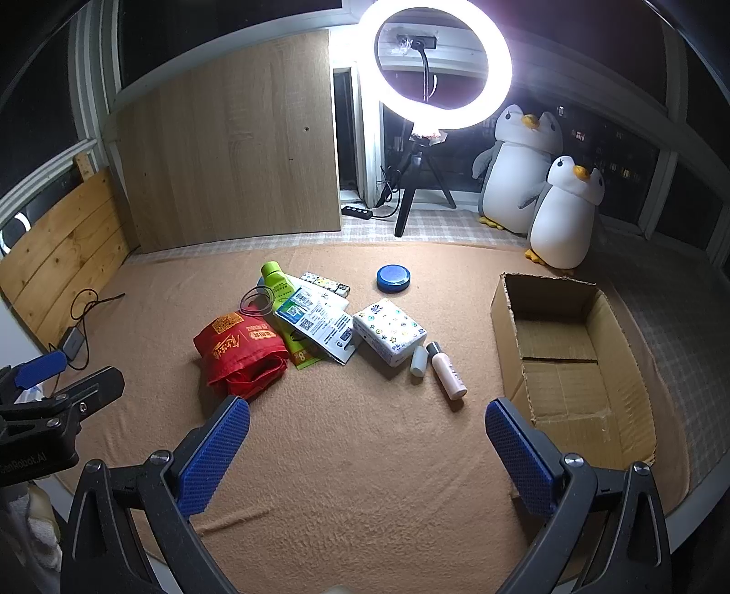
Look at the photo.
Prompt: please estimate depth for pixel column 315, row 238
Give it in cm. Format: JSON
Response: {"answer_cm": 52.7}

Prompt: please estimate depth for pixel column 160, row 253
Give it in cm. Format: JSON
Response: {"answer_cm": 55.9}

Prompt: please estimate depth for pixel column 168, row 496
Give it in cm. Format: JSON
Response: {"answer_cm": 4.8}

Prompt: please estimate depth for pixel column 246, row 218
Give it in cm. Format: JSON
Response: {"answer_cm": 52.7}

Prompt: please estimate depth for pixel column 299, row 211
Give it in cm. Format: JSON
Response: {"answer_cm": 51.7}

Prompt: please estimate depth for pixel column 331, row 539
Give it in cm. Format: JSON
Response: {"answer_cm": 19.4}

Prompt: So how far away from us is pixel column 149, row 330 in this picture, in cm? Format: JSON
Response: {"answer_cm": 38.2}

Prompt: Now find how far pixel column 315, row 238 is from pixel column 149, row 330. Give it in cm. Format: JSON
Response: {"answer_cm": 35.7}

